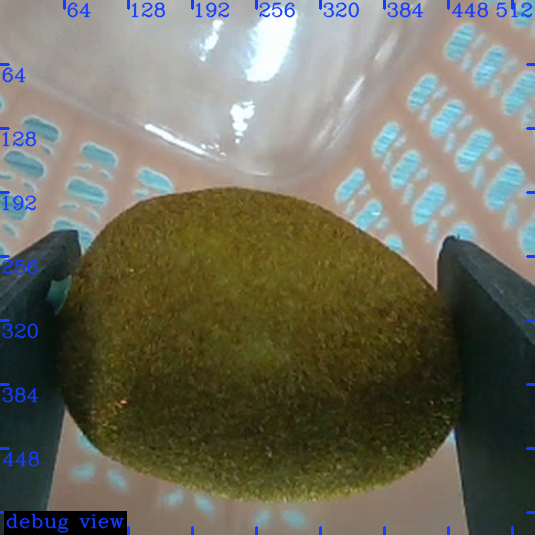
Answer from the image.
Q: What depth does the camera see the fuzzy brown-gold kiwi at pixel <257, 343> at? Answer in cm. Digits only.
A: 10.8
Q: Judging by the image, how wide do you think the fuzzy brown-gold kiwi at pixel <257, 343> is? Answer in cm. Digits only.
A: 6.3
